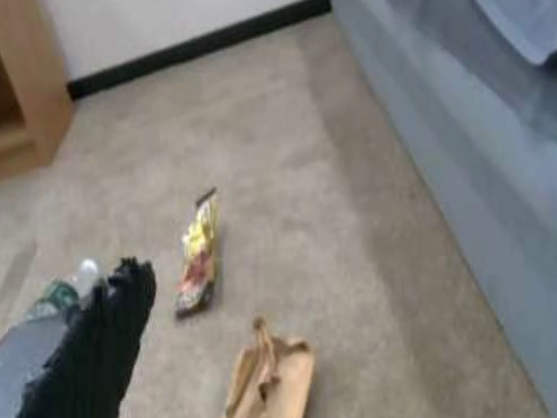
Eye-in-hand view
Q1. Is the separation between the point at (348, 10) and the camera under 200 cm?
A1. yes

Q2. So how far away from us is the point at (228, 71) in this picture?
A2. Roughly 167.4 cm from the viewpoint.

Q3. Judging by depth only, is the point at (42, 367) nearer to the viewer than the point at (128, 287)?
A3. yes

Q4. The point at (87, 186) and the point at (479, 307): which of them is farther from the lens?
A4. My answer is the point at (87, 186).

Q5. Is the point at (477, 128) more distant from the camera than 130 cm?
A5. no

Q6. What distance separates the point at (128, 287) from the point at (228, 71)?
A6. Approximately 159.8 cm.

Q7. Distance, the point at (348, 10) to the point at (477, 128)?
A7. Best guess: 83.2 cm.

